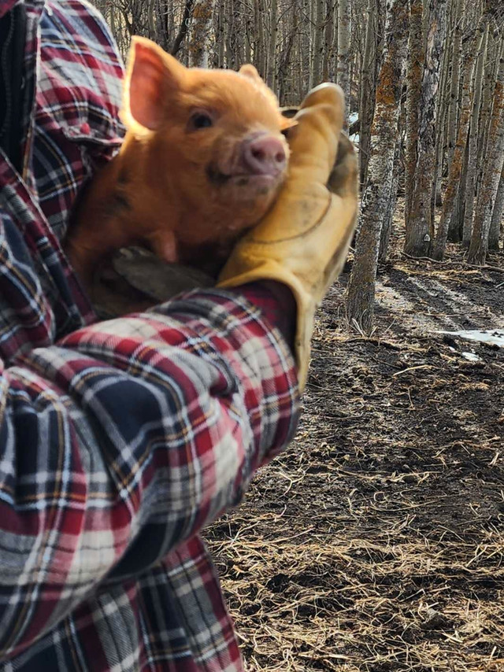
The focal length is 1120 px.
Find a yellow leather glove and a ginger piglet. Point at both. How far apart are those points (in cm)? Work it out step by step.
Yellow leather glove: at (305, 216), depth ≈ 80.8 cm
Ginger piglet: at (183, 164), depth ≈ 87.9 cm
Difference across the image ≈ 10.4 cm
Depth difference = 87.9 - 80.8 = 7.1 cm
Total distance = sqrt(difference across the image^2 + depth difference^2) = sqrt(10.4^2 + 7.1^2) = 12.6 cm
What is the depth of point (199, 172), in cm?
87.4
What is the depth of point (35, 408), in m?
0.653
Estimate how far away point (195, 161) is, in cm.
87.5
